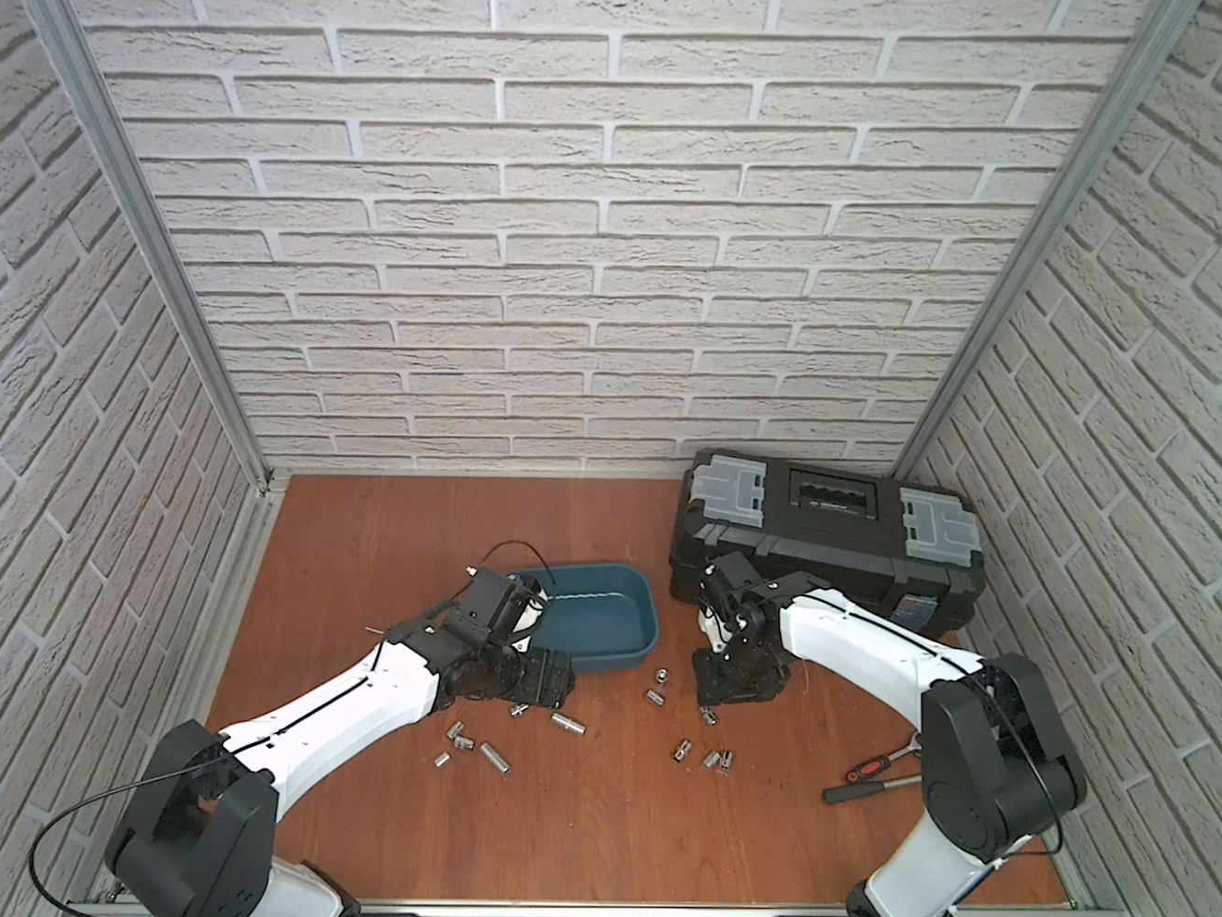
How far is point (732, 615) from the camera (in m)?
0.773
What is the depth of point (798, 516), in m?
0.948
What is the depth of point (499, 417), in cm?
116.5
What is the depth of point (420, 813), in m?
0.856
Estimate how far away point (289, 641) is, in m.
1.016
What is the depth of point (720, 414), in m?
1.167
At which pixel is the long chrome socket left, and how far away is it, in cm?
(491, 753), 89.7 cm
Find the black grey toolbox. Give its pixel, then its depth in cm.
(888, 540), 91.2 cm
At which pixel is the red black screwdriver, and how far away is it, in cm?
(866, 779), 87.6 cm
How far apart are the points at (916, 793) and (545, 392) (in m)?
0.801
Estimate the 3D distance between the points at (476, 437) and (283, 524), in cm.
37.0
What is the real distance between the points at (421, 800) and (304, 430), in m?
0.684
